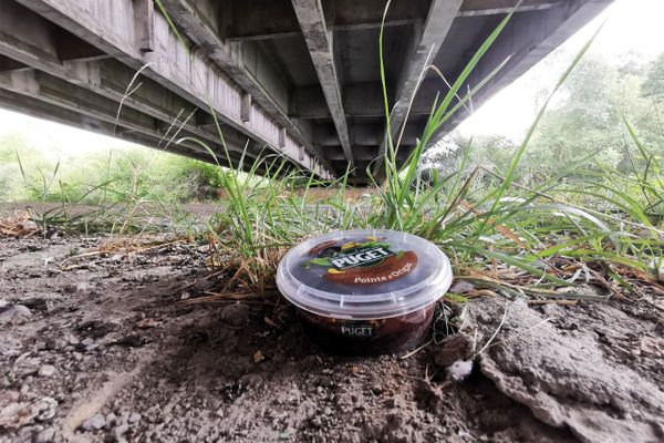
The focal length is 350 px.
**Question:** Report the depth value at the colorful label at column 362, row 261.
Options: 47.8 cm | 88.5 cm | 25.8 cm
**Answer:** 25.8 cm

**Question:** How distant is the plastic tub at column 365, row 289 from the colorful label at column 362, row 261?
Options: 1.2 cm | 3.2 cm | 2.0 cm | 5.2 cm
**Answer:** 3.2 cm

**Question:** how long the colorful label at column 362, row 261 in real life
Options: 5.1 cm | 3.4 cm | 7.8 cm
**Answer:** 7.8 cm

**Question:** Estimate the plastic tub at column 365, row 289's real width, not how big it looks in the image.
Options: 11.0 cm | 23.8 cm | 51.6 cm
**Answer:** 11.0 cm

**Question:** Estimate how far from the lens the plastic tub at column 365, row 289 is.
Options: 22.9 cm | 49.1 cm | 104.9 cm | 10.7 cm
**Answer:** 22.9 cm

